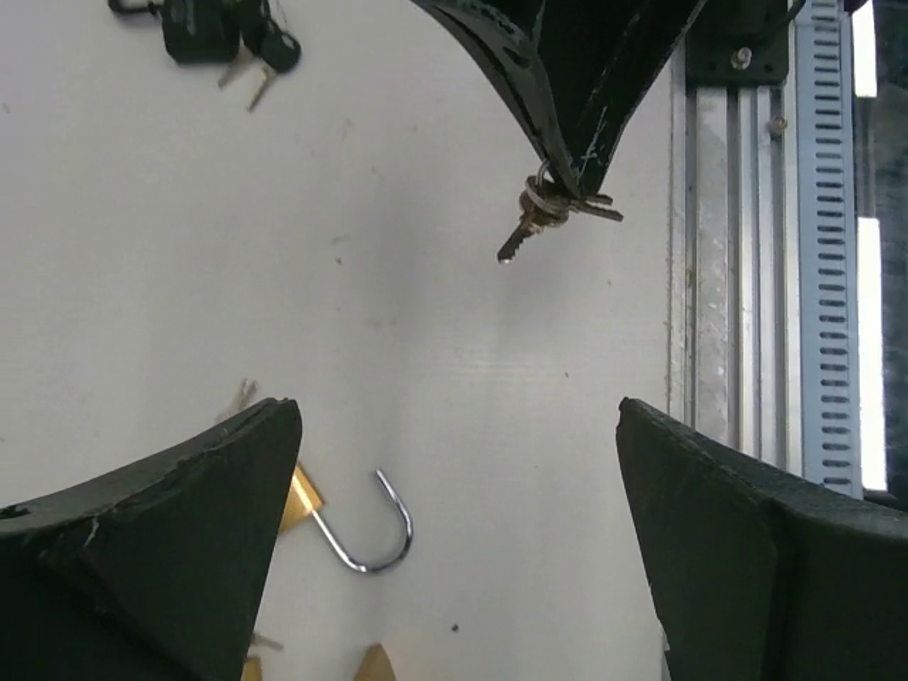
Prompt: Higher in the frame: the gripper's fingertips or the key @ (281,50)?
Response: The key @ (281,50) is higher in the frame.

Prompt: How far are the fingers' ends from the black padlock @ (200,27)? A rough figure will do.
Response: Estimated at 402 millimeters.

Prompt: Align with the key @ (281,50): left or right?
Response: From what I can see, left.

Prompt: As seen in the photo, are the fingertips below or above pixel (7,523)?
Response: In the photo, the fingertips are above pixel (7,523).

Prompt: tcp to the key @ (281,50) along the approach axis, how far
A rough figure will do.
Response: Still 347 millimeters.

